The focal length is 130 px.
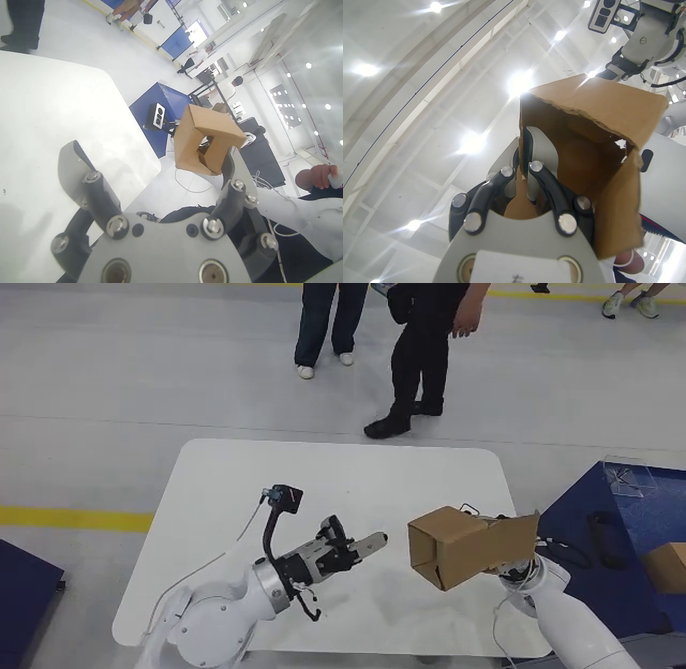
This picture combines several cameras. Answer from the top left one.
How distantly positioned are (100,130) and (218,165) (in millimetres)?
440

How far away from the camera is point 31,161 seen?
0.282 m

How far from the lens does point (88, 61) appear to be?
157.6cm

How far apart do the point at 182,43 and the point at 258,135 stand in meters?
3.928

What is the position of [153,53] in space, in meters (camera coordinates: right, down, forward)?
(-0.401, -2.678, 3.804)

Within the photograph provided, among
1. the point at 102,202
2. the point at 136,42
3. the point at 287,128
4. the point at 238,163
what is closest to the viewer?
the point at 102,202

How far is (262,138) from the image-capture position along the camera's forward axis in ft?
11.760

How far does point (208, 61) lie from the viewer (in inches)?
206.17

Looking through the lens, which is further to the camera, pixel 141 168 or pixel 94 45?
pixel 94 45

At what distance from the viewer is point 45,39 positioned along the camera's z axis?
120.9cm

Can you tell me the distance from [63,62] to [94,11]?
9.630ft

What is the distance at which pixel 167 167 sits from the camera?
75.67 inches

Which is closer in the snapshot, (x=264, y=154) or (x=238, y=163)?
(x=238, y=163)

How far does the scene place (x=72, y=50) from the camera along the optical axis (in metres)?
1.458

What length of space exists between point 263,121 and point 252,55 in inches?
131.67

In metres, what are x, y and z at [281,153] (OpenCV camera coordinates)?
(5.523, 0.597, 5.862)

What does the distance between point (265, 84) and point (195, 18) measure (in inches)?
172.90

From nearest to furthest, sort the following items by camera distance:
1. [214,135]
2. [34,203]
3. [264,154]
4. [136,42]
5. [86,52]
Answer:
[214,135], [34,203], [86,52], [136,42], [264,154]

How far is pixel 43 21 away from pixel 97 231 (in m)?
2.228

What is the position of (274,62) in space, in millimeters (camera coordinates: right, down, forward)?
(5126, -3744, 5694)

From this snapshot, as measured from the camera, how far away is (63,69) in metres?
0.456

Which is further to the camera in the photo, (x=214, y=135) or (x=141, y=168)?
(x=141, y=168)

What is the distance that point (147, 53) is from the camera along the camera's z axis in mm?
3330
